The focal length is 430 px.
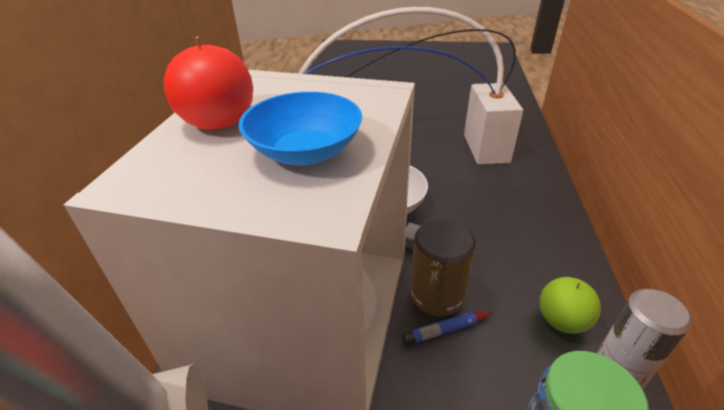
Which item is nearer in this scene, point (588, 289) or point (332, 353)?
point (332, 353)

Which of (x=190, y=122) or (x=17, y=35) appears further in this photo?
(x=17, y=35)

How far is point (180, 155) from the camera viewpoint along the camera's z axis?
372 millimetres

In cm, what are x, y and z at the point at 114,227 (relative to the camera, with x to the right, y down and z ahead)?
(-18.5, 1.7, 32.5)

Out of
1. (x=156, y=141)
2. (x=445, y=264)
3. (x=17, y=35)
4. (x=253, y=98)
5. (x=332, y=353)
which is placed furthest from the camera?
(x=17, y=35)

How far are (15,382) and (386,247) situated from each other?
47.6cm

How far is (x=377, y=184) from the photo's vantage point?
1.098 feet

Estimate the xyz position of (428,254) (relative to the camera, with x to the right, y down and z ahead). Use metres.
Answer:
(0.077, 0.057, 0.509)

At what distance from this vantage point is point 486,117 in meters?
0.772

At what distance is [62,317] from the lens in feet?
0.640

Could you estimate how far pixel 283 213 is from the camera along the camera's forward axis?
0.311 meters

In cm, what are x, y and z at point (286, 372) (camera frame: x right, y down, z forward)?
(-7.1, 15.7, 40.6)

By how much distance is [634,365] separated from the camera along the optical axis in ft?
1.426

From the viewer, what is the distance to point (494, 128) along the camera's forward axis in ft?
2.583

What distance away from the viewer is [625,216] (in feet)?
2.914

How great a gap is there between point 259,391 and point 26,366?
0.965 feet

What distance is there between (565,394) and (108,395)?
0.335 metres

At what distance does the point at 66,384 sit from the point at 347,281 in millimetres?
164

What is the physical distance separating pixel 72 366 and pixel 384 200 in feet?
1.340

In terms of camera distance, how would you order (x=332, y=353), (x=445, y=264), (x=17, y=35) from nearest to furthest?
(x=332, y=353), (x=445, y=264), (x=17, y=35)

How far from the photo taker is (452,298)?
1.788ft

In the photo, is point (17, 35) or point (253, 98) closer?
point (253, 98)

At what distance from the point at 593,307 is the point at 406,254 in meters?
0.256
